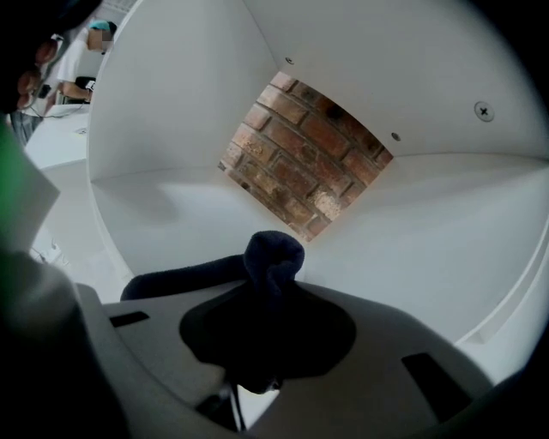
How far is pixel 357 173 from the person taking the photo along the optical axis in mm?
257

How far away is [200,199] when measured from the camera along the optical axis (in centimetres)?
16.4

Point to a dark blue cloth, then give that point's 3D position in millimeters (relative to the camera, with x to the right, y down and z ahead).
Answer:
[275,256], at (1, 31, 99)

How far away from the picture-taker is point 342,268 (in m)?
0.12

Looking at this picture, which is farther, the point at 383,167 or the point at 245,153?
the point at 245,153

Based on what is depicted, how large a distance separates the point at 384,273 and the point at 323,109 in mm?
321

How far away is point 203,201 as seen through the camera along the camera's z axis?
166 mm

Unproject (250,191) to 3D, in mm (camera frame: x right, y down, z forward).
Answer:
(-63, -70, 348)

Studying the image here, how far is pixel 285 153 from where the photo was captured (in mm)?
287

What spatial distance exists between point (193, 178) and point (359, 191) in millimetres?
339

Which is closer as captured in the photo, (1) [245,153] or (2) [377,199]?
(2) [377,199]

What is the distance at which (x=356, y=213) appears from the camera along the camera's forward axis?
0.17m

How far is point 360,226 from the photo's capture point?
144 millimetres

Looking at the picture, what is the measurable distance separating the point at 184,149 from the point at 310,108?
0.27 meters

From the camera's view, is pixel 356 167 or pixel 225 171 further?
pixel 225 171

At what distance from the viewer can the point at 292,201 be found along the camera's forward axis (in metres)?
0.32

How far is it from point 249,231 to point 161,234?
110 mm

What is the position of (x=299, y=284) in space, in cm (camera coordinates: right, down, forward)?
(1.9, 4.8, 8.6)
